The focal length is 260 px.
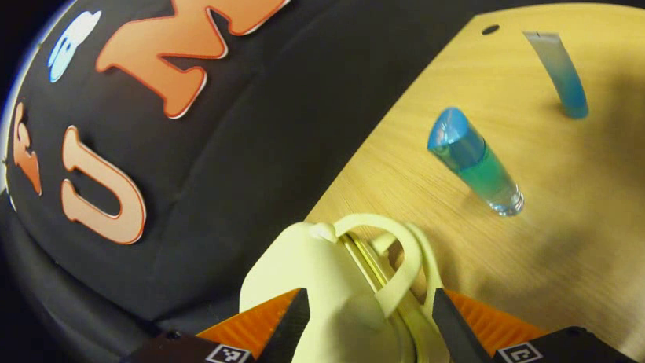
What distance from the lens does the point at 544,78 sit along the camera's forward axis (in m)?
0.245

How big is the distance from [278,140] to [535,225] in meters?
0.499

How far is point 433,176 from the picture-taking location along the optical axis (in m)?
0.365

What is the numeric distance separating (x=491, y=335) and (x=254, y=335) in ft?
0.338

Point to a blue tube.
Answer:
[562, 75]

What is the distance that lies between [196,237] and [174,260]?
117 millimetres

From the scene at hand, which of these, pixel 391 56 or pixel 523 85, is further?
pixel 391 56

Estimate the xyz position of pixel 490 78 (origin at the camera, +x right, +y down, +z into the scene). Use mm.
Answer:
(305, -227, 359)

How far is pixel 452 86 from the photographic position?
442mm

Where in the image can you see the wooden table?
[613, 228]

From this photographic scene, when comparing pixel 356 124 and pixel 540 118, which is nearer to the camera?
pixel 540 118

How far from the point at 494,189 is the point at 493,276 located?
0.360 feet

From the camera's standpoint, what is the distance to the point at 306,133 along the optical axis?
555 mm

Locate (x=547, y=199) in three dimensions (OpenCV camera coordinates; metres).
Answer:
(0.233, 0.020, 0.184)

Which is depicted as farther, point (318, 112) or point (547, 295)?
point (318, 112)

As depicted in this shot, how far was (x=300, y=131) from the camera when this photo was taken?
0.549m

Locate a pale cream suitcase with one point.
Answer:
[338,338]

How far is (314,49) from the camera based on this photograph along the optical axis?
470 millimetres

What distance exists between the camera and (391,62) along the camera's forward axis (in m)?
0.514

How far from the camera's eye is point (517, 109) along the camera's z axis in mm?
274
